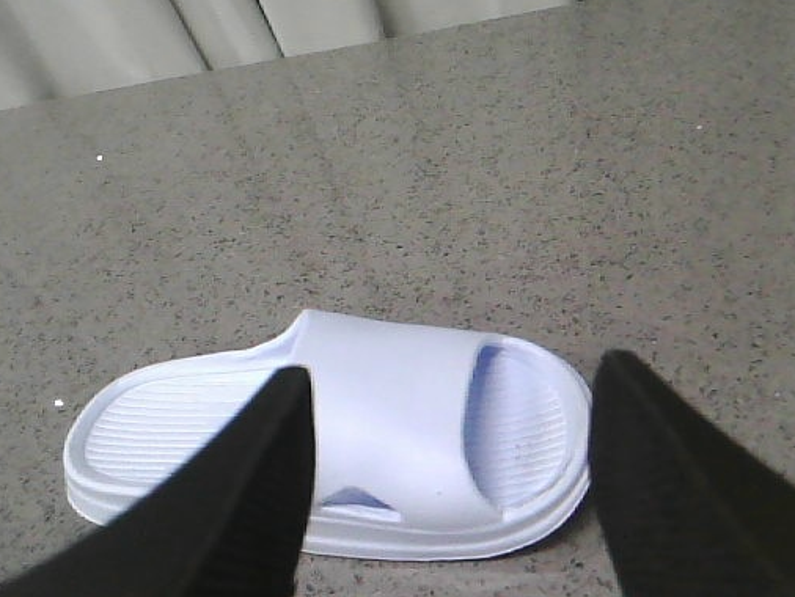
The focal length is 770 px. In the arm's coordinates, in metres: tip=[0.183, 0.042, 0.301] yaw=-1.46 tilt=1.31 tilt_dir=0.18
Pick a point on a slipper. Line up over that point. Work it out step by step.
Slipper: at (453, 429)
Going straight down, the gripper lands: below the image
Gap right in the image ≈ -0.038 m
Gap up in the image ≈ 0.110 m
Image right, in the arm's axes = (cos(yaw), sin(yaw)) = (cos(-1.46), sin(-1.46)) = (0.111, -0.994)
Image up, in the arm's axes = (-sin(yaw), cos(yaw)) = (0.994, 0.111)
Move = gap right × image right + gap up × image up = -0.038 × (0.111, -0.994) + 0.110 × (0.994, 0.111) = (0.105, 0.050) m
Target = tip + move = (0.183, 0.042) + (0.105, 0.050) = (0.288, 0.092) m
Distance to move = √(0.105² + 0.050²) = 0.116 m
Already lined up (within 0.02 m)? 0.116 ≥ 0.02, so no
